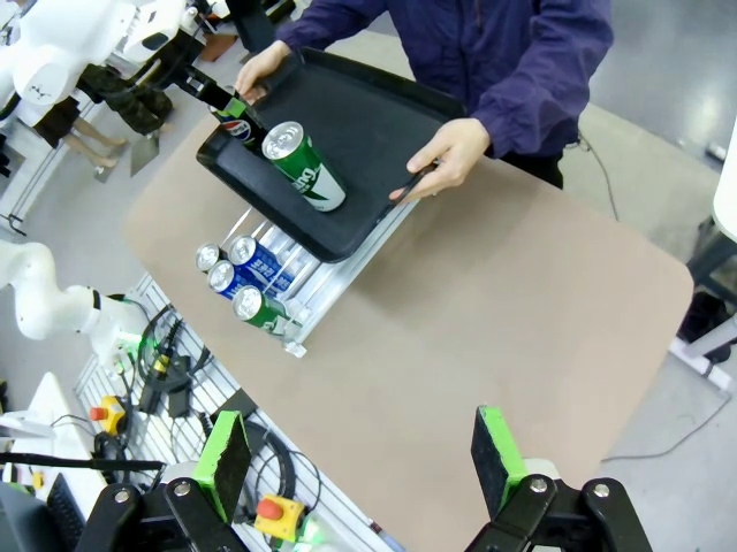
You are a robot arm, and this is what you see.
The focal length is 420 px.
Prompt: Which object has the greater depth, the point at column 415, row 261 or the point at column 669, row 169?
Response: The point at column 669, row 169.

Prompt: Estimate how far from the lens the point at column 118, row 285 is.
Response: Around 2309 millimetres.

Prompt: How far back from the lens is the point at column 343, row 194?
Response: Around 573 millimetres.

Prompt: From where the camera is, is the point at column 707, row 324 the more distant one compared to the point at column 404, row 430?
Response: Yes.

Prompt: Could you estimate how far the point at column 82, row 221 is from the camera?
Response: Around 2767 millimetres.

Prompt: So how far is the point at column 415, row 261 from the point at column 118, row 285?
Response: Around 2317 millimetres.

